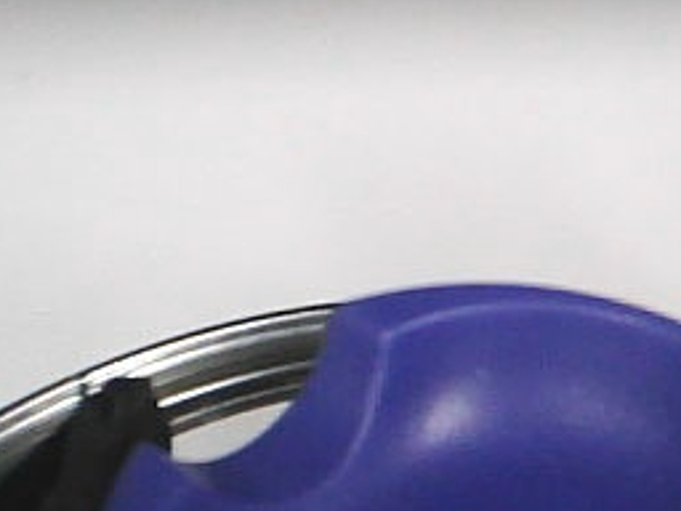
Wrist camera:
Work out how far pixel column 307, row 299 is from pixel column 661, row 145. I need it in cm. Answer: About 12.4 cm apart.
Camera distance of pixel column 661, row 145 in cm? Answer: It's 41.7 cm away.
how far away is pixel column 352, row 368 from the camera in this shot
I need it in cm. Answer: Looks like 11.3 cm.
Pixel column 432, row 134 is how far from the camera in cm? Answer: It's roughly 40.3 cm from the lens.
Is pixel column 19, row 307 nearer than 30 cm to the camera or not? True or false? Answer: False.
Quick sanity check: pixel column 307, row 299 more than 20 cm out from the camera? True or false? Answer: True.
